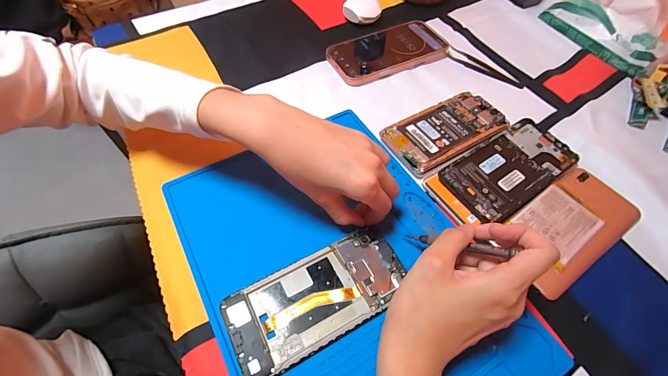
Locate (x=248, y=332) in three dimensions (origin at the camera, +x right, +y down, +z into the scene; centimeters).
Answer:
(-6.6, 11.1, 24.9)

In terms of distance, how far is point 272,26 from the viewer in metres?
0.525

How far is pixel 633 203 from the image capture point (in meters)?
0.327

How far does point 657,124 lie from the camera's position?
1.318 ft

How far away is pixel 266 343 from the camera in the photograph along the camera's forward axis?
24.7cm

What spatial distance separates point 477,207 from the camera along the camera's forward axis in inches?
12.18

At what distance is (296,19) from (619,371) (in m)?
0.575

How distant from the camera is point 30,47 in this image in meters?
0.268

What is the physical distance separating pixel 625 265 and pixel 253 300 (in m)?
0.335

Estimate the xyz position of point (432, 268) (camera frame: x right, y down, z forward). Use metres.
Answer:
(0.065, 0.053, 0.213)

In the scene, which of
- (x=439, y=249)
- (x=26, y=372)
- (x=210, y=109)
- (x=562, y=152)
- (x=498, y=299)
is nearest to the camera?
(x=498, y=299)

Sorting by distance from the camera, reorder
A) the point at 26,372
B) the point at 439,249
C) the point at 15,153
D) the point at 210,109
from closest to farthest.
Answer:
the point at 439,249 → the point at 210,109 → the point at 26,372 → the point at 15,153

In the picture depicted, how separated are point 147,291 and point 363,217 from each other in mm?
386

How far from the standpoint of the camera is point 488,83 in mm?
437

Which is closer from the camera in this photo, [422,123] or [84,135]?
[422,123]

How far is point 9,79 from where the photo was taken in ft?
0.801

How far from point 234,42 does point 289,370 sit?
46.6cm

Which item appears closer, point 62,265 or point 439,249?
point 439,249

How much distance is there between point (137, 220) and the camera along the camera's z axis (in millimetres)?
481

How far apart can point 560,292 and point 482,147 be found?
0.508ft

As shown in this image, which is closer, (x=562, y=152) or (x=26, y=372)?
(x=26, y=372)

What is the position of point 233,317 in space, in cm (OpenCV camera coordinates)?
(-7.9, 10.2, 25.3)

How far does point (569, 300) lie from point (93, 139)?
1.558 meters
